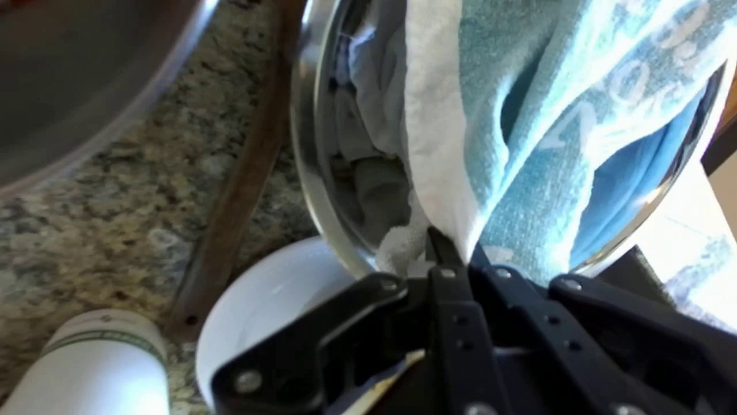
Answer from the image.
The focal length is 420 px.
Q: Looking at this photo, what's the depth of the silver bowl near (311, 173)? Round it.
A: 7 in
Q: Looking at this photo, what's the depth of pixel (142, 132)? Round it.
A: 8 in
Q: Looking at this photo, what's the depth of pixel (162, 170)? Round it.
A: 9 in
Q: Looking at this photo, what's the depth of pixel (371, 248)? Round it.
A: 8 in
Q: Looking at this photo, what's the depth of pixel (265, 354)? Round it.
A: 4 in
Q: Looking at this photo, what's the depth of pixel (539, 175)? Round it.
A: 6 in
